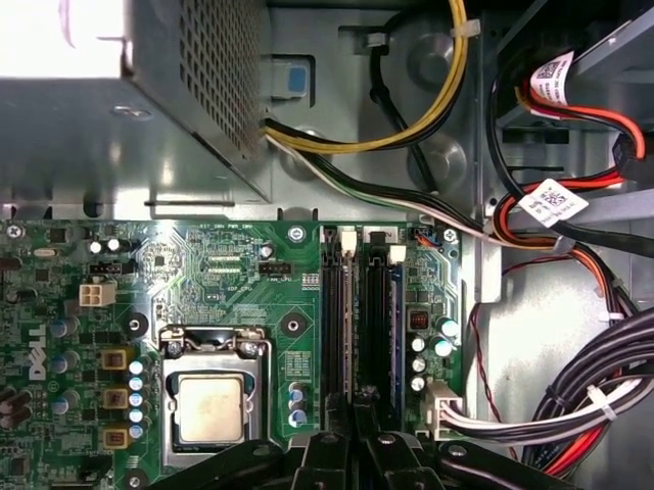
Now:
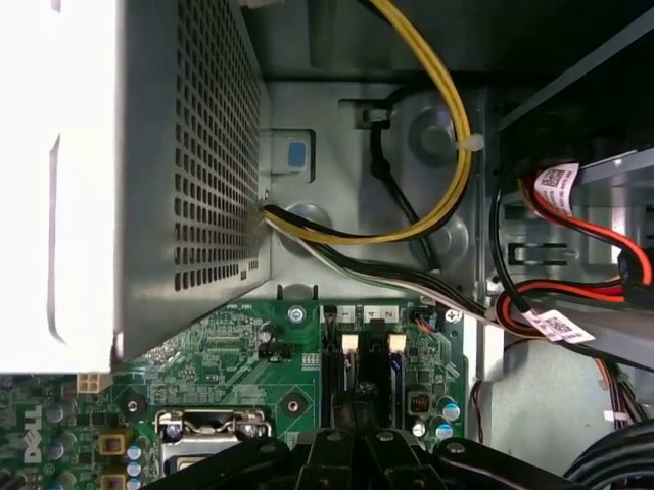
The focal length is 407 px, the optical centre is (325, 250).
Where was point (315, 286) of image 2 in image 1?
[314, 209]
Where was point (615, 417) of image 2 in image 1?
[610, 316]
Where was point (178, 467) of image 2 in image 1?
[179, 385]
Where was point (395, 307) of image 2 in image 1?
[395, 228]
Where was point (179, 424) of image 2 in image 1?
[180, 341]
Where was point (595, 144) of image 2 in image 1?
[590, 29]
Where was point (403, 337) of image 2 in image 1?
[403, 248]
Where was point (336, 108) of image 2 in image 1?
[336, 35]
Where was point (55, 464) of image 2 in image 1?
[59, 381]
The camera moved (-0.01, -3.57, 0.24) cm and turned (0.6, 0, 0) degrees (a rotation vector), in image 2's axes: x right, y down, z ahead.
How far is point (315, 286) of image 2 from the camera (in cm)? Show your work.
Match in image 1: (314, 209)
Lens distortion: small
Corrected for the turn = (314, 209) rotated by (-0.6, 0, 0) degrees = (314, 213)
Shift in y = 213 − 286 = -73 px
Pixels from centre = 213 − 250 = -37 px
Depth = (focal length × move down − pixels from centre × move ahead) / shift = (407 × (-3.57) − (-37) × 0.24) / (-73) = (-1452.99 − (-8.88)) / (-73) = -1444.11 / (-73) = 19.8 cm
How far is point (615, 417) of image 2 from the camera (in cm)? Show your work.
Match in image 1: (610, 316)
Lens distortion: small
Corrected for the turn = (610, 316) rotated by (-0.6, 0, 0) degrees = (611, 320)
Shift in y = 320 − 417 = -97 px
Pixels from centre = 320 − 250 = 70 px
Depth = (focal length × move down − pixels from centre × move ahead) / shift = (407 × (-3.57) − 70 × 0.24) / (-97) = (-1452.99 − 16.8) / (-97) = -1469.79 / (-97) = 15.2 cm
